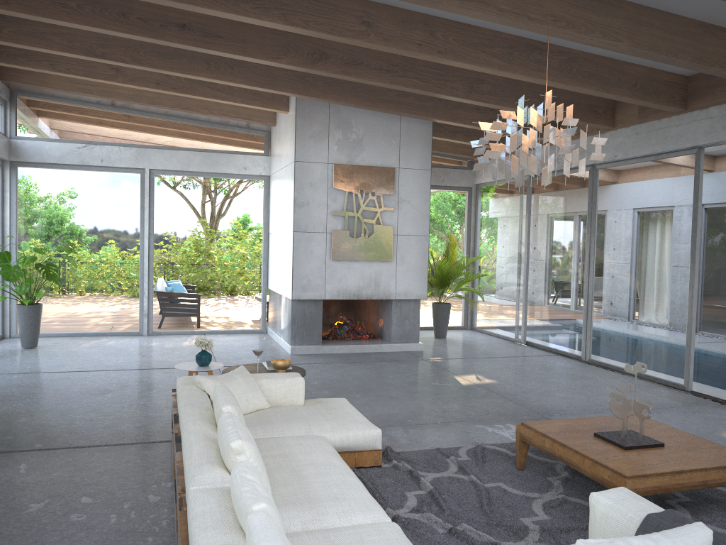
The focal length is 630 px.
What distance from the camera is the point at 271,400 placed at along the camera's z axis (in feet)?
16.0

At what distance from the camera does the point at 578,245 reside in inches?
355

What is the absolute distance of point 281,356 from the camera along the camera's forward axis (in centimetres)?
861

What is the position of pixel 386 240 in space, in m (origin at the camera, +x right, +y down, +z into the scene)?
(0.34, -0.47, 9.08)

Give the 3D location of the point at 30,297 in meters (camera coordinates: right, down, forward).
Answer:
(-4.56, 0.35, 8.63)

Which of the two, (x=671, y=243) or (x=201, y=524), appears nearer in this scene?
(x=201, y=524)

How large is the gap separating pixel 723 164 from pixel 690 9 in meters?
7.50

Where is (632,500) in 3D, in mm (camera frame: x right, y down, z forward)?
(1137, 961, 2650)

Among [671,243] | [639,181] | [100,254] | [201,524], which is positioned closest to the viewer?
[201,524]

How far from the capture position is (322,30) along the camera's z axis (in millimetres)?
5695

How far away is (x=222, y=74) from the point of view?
7716mm

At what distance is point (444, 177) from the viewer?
11.6 metres

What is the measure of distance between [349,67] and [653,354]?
4.96 metres

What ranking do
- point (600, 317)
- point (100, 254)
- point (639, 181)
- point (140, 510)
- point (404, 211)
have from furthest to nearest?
point (100, 254) > point (404, 211) > point (600, 317) > point (639, 181) > point (140, 510)

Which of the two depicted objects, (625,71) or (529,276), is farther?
(529,276)

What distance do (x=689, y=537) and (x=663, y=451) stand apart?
78.3 inches

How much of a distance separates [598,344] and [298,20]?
5796 mm

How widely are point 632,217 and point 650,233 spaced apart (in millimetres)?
379

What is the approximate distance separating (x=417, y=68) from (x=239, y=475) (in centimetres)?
579

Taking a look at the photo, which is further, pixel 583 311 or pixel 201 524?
pixel 583 311

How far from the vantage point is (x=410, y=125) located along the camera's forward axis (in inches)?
360

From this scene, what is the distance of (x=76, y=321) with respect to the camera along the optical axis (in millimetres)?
9909

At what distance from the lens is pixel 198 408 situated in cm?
385
